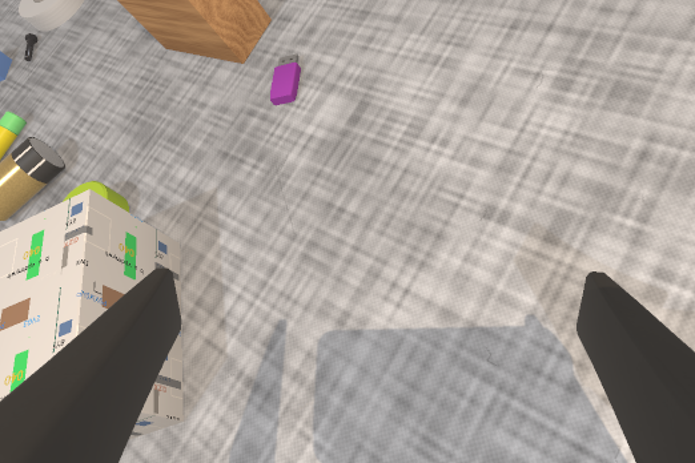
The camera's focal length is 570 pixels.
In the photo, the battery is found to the left of the gripper.
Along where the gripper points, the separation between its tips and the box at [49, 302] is 11.3 centimeters.
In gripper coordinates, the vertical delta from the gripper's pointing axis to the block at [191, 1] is 3.6 centimeters up.
